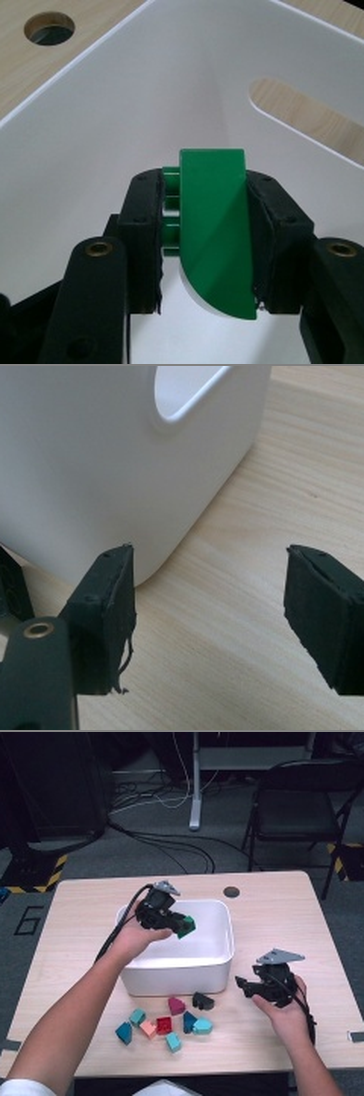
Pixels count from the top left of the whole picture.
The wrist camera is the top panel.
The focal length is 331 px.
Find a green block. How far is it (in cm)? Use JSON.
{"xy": [216, 228], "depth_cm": 9.5}
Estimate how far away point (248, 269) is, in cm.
9.0
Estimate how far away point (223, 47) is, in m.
0.169
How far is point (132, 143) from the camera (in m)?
0.196
